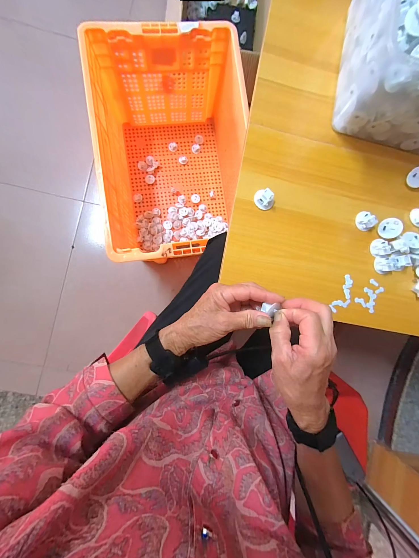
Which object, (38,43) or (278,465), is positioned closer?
(278,465)

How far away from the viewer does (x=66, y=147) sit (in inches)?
43.51

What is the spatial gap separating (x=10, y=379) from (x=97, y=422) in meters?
0.902

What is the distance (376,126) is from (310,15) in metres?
0.259

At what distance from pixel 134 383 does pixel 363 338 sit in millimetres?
1021

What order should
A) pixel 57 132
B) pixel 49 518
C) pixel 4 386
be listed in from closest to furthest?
pixel 49 518
pixel 4 386
pixel 57 132

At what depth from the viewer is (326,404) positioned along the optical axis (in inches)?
10.70

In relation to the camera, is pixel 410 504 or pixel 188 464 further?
pixel 410 504

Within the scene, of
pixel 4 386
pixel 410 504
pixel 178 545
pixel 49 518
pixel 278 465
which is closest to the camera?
pixel 49 518

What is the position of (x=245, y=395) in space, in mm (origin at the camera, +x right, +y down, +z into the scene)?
(55, 179, 346)

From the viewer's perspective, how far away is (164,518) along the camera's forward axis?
0.182 meters

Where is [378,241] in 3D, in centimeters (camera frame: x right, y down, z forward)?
(28.7, -6.4, 38.3)

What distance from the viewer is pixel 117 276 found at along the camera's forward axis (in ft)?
2.711

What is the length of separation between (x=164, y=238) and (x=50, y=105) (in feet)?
2.890

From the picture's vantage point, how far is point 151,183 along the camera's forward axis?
2.737ft

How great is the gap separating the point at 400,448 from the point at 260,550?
100.1 cm

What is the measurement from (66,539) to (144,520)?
52 millimetres

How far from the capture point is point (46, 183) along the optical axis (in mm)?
1043

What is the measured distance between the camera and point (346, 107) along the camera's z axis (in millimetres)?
348

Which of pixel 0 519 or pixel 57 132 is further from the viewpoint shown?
pixel 57 132

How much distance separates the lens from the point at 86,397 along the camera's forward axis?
0.904ft

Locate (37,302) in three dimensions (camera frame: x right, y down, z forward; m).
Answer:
(-0.726, 0.100, 0.952)

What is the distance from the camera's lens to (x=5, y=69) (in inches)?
35.32
